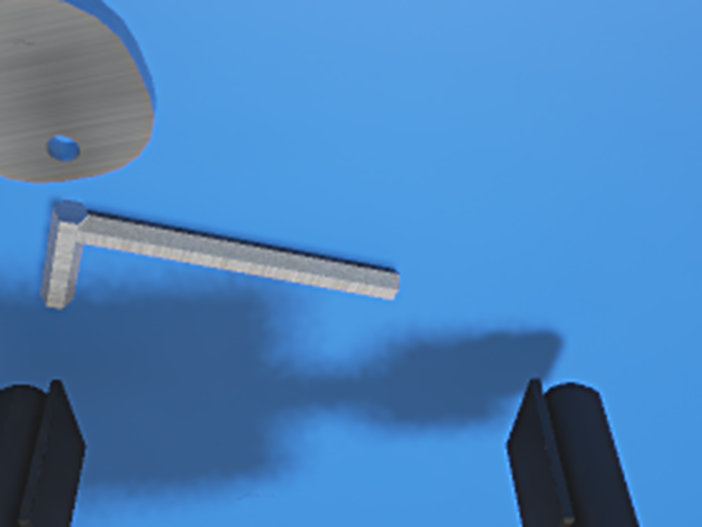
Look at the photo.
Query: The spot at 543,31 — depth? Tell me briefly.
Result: Roughly 0.092 m from the viewpoint.
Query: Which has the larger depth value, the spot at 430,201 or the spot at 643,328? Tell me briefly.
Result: Looks like the spot at 643,328.
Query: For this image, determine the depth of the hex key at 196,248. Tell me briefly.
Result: Its depth is about 0.110 m.
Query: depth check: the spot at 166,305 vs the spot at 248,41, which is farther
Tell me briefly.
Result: The spot at 166,305 is farther.
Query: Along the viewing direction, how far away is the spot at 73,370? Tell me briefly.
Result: 0.137 m from the camera.
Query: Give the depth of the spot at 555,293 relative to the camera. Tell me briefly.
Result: Around 0.130 m.
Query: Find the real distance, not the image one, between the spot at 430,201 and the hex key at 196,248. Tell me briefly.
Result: 0.033 m or so.
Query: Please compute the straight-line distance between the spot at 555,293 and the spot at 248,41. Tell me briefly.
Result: Approximately 0.066 m.
